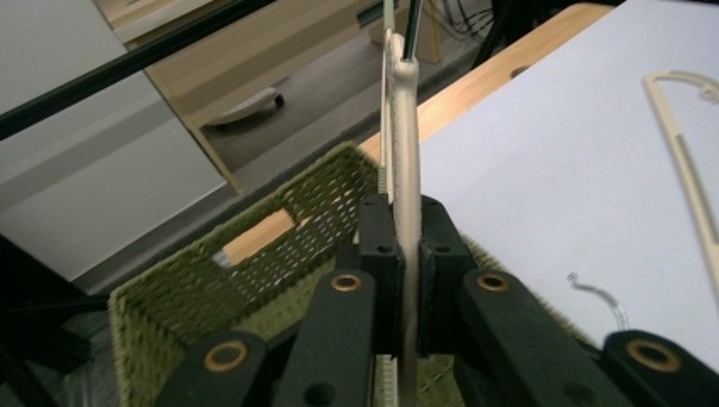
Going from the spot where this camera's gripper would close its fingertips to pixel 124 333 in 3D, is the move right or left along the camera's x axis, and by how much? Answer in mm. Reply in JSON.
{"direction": "left", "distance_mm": 196}

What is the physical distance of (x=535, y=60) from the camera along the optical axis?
61.2cm

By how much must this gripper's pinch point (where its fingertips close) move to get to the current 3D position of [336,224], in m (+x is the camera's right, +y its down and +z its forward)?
(-0.036, 0.016, 0.304)

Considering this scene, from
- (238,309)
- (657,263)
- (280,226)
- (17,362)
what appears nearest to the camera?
(657,263)

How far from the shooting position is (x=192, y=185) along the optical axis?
143.9 centimetres

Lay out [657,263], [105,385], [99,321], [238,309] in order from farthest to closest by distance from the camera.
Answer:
1. [99,321]
2. [105,385]
3. [238,309]
4. [657,263]

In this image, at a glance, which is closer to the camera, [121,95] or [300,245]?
[300,245]

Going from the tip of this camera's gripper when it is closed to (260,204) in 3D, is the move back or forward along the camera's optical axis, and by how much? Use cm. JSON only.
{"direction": "forward", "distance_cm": 23.3}

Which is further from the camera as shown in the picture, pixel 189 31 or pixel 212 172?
pixel 212 172

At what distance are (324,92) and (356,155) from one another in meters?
1.650

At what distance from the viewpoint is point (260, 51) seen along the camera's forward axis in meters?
1.351

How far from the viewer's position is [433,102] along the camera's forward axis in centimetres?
61.1

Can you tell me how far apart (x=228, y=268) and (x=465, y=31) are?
193.4 centimetres

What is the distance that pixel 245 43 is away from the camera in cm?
130.5

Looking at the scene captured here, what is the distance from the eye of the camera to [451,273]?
7.9 cm

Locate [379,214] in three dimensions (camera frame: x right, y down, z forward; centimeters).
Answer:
(0.5, 0.3, 9.9)

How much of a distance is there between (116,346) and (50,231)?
1.298 m

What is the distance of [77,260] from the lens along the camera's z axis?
1.339m

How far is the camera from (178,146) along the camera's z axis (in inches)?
52.40

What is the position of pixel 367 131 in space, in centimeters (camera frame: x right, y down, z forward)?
(3.0, -31.1, 158.8)

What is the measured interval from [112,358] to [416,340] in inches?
54.81

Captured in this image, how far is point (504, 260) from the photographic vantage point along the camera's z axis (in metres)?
0.370

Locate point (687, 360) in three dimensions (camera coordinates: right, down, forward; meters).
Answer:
(0.050, 0.024, 0.055)

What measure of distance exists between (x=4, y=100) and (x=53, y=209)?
1.192 feet

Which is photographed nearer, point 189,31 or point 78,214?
point 189,31

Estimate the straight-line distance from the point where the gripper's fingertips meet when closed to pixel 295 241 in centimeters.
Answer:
29.5

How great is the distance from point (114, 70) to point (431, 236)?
1.029 m
